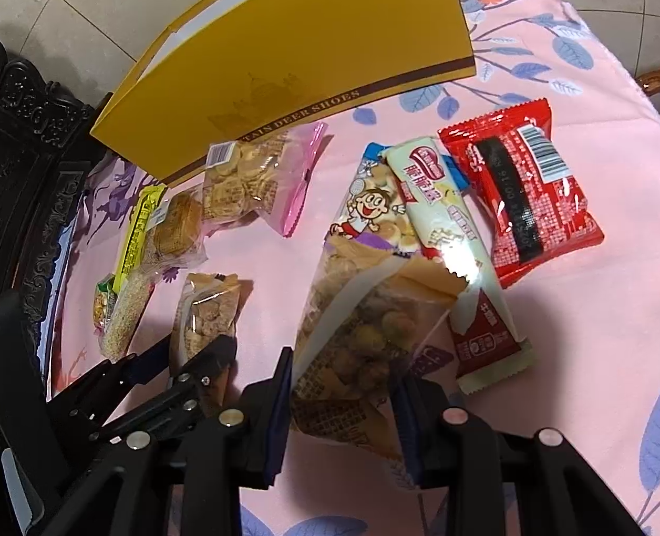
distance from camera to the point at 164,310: 255 mm.
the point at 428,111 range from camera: 197 mm.
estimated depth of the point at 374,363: 96 mm.
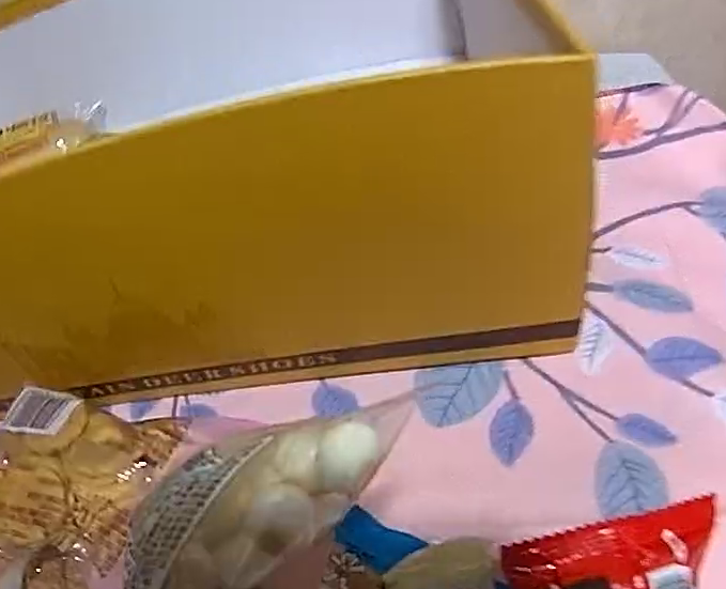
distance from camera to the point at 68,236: 183 mm.
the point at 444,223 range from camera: 191 mm.
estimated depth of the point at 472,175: 178 mm.
